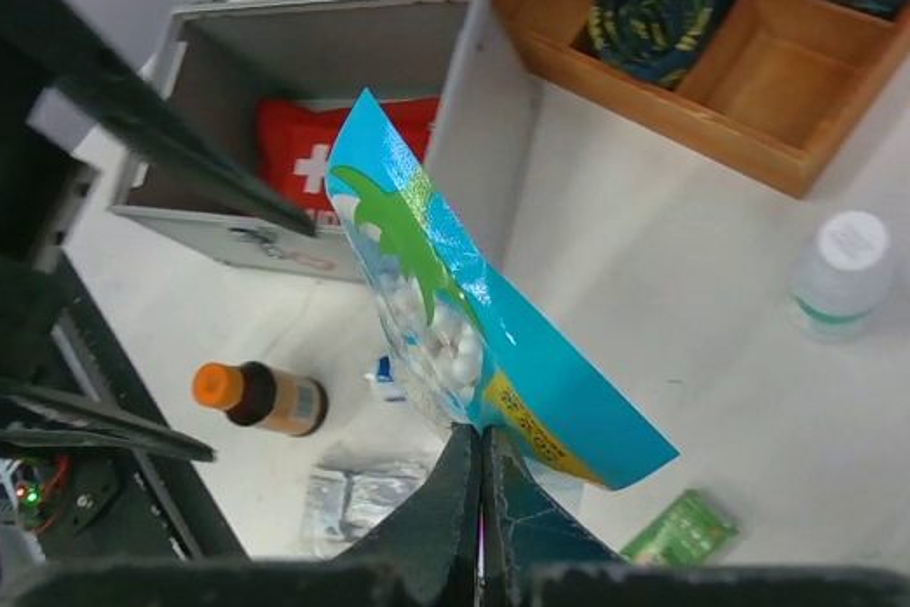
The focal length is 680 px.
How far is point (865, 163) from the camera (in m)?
0.400
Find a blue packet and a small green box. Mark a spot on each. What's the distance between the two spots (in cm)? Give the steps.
Blue packet: pixel (485, 358), depth ≈ 13.4 cm
Small green box: pixel (691, 529), depth ≈ 37.3 cm
Gap in the image plane ≈ 14.5 cm
Depth gap = 37.3 - 13.4 = 23.9 cm
Distance = √(gap in the image plane² + depth gap²) = √(14.5² + 23.9²) = 28.0 cm
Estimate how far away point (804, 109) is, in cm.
41.7
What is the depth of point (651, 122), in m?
0.445
